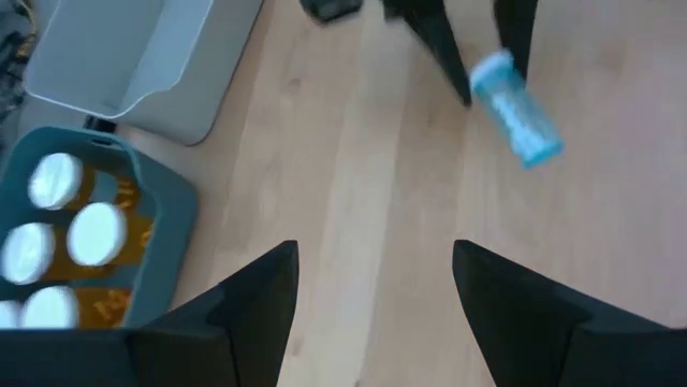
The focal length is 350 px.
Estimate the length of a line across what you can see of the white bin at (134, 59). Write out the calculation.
True size: about 15.4 cm
Opposite edges: (52, 19), (231, 75)
Size in the image = sqrt((231 - 52)^2 + (75 - 19)^2) = 188 px
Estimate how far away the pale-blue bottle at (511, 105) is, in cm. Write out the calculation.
True size: about 6.5 cm
Opposite edges: (483, 59), (545, 159)
Size in the image = sqrt((545 - 483)^2 + (159 - 59)^2) = 118 px
Distance = focal length * true size / size in the image = 350 * 6.5 / 118 = 19.3 cm
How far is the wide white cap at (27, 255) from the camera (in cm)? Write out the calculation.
True size: about 4.5 cm
Opposite edges: (27, 224), (27, 283)
Size in the image = 283 - 224 = 59 px
Distance = focal length * true size / size in the image = 350 * 4.5 / 59 = 26.7 cm
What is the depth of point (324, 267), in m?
0.259
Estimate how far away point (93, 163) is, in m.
0.292
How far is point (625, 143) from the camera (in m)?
0.216
